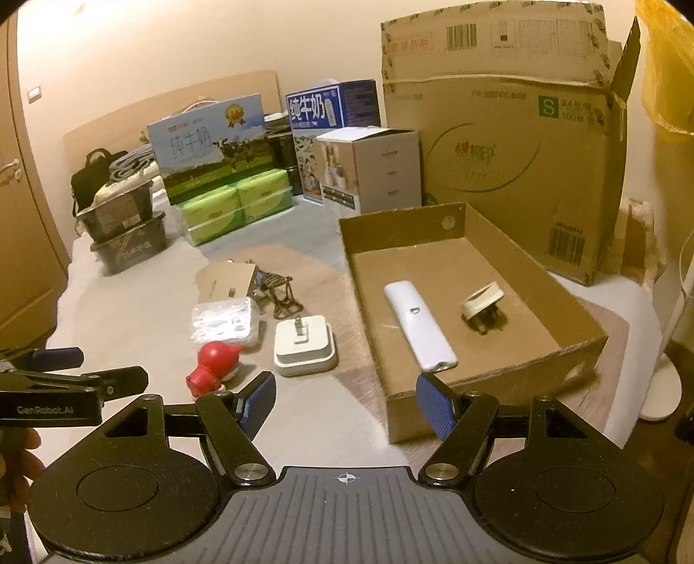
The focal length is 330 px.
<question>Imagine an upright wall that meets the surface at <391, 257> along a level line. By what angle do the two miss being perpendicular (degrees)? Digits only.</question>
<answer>2</answer>
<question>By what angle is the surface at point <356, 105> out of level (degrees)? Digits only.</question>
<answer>89</answer>
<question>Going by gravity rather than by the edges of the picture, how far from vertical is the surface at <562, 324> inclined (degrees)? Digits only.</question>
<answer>1</answer>
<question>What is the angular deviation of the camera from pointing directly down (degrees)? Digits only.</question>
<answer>57</answer>
